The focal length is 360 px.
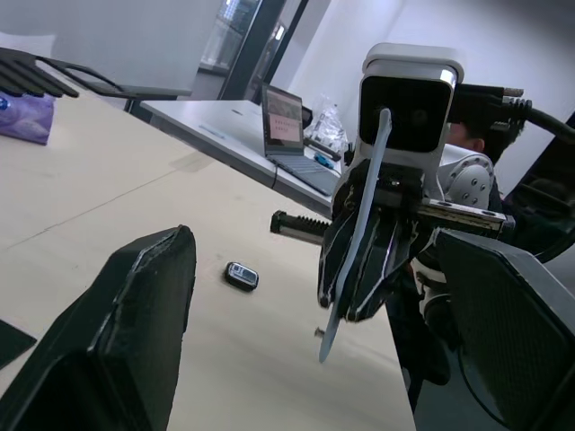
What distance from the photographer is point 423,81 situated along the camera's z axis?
156mm

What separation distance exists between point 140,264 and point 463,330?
79 millimetres

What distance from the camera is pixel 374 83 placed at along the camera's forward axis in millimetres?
167

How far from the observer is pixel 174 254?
0.268 feet

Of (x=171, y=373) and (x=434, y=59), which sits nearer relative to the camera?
(x=171, y=373)

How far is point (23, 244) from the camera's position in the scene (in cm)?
29.8

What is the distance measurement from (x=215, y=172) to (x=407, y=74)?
54.9 cm

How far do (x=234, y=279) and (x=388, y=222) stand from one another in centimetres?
25.5

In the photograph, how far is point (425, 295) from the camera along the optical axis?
0.394 m

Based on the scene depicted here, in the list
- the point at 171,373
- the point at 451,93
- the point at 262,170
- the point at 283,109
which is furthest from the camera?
the point at 283,109

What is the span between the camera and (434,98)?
0.521 ft

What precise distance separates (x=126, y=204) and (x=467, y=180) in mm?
372

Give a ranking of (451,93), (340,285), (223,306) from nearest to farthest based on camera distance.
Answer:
(340,285)
(451,93)
(223,306)

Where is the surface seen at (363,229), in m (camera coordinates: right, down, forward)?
(0.032, 0.007, 0.145)

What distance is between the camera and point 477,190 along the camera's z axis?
0.260 meters

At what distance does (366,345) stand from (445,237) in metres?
0.349

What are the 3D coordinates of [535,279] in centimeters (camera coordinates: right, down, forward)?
(4.8, 1.3, 6.6)

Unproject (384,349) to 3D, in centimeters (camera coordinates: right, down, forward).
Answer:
(12.0, 16.4, 41.7)

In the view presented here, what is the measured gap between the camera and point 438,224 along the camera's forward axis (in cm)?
16.7

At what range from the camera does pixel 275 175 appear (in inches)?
39.93

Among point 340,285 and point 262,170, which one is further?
point 262,170

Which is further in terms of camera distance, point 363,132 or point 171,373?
point 363,132

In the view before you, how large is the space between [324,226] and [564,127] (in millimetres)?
122
